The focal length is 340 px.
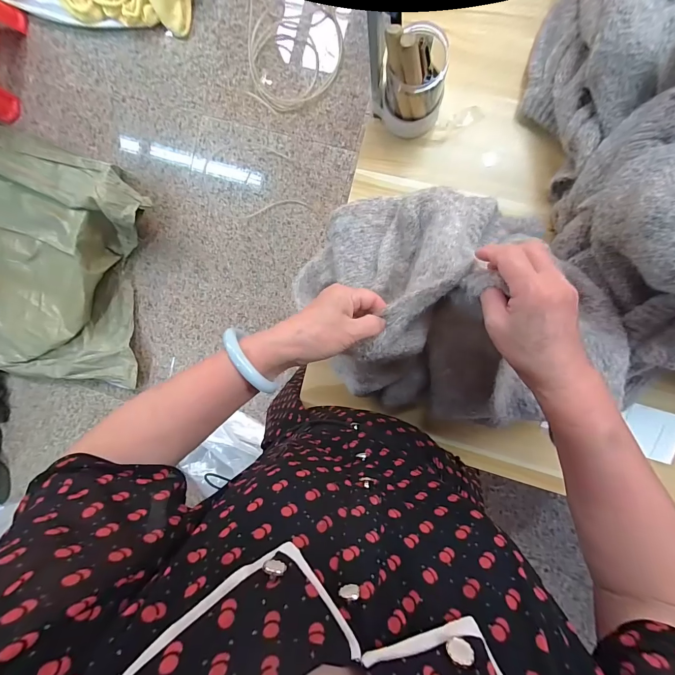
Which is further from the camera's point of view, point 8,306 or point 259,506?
point 8,306

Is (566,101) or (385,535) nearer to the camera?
(385,535)

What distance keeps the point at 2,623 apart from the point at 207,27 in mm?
1661

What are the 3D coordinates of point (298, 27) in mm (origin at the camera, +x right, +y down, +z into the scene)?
(-132, -1052, 1141)

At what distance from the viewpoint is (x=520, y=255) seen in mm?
260

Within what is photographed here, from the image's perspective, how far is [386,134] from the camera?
510 millimetres

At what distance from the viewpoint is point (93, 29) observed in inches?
49.73

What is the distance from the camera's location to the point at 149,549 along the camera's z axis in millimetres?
209

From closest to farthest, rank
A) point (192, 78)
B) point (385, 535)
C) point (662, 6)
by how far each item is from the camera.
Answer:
point (385, 535)
point (662, 6)
point (192, 78)

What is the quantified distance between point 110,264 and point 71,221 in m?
0.190

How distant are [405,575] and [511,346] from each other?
17.9cm

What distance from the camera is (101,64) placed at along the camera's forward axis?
1286mm

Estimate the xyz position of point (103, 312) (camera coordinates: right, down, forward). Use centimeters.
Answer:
(-98.1, -10.6, 141.1)

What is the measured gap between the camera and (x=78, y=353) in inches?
55.79

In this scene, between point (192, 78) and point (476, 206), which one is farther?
point (192, 78)

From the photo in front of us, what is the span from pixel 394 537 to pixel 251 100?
145.4cm

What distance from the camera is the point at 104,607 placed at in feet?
0.549

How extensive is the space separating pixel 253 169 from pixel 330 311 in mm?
1179

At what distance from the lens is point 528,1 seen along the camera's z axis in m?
0.470

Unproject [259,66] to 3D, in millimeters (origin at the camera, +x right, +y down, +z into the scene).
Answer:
(-276, -965, 1195)

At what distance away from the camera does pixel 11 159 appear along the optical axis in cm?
138.7

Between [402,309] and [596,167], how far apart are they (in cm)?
30.8

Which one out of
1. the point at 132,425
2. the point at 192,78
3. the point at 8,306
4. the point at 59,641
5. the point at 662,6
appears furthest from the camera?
the point at 8,306
